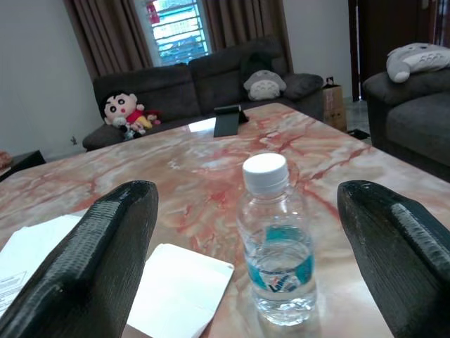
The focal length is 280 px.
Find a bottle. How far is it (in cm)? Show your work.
Position in the image: (272, 217)
Edge pixels: (244, 245), (309, 233)
Size in the image = sqrt((309 - 244)^2 + (245 - 233)^2) = 66 px
Real size ≈ 4.8 cm
Distance = focal length * real size / size in the image = 280 * 4.8 / 66 = 20.4 cm
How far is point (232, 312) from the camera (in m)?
0.250
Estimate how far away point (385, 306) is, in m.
0.075
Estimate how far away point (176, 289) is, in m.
0.265
